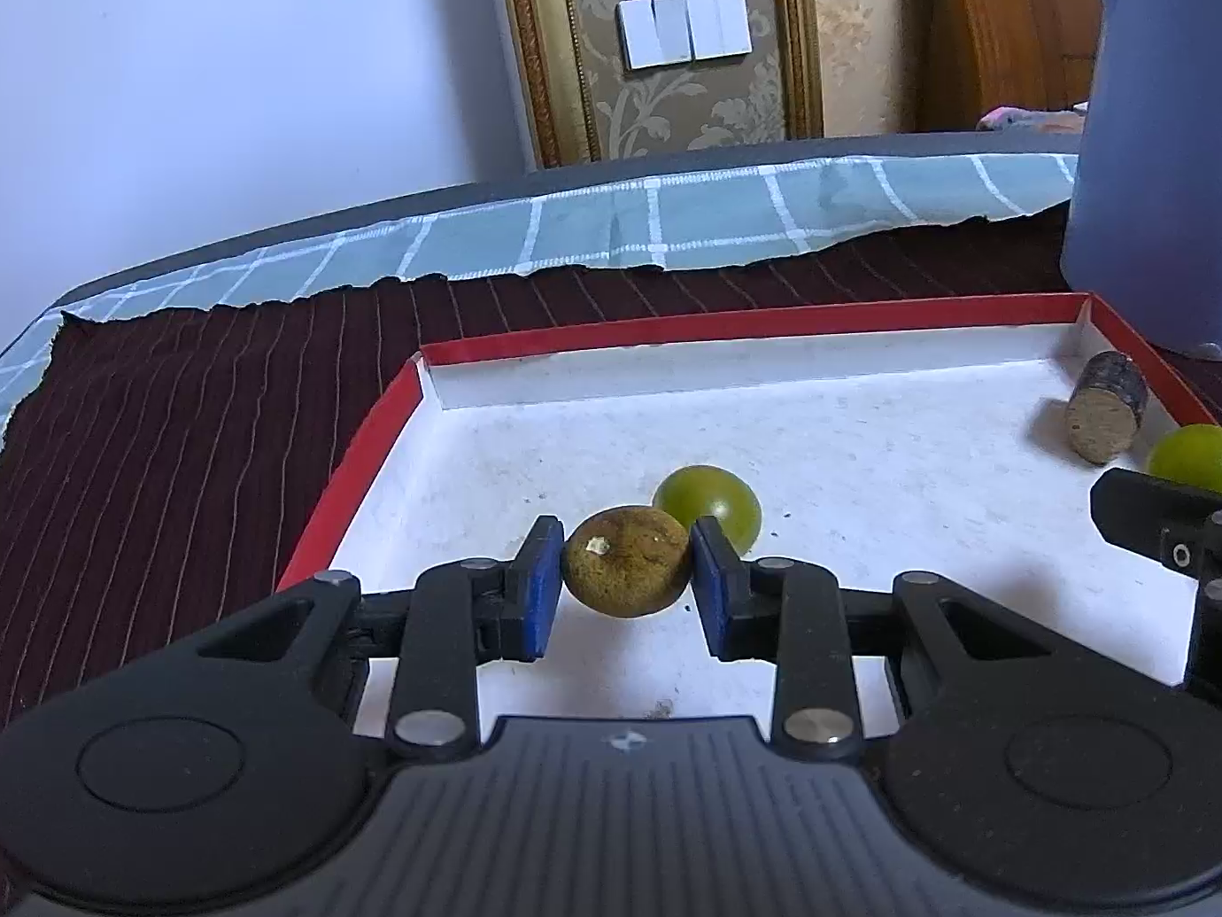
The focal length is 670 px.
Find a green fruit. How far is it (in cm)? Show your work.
Location: (699, 489)
Endpoints: (667, 478), (760, 526)
Apparent span = sqrt((760 - 667)^2 + (526 - 478)^2) = 105 px
Physical span: about 3.3 cm
Depth = focal length * physical span / apparent span = 670 * 3.3 / 105 = 21.1 cm
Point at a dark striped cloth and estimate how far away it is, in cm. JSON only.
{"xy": [147, 497], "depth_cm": 27.4}
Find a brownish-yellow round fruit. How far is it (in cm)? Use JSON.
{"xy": [630, 557], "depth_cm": 13.6}
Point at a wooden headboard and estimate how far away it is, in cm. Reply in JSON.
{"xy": [1013, 34], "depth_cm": 82.1}
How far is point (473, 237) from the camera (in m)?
0.479
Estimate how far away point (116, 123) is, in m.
0.662
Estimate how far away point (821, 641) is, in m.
0.078
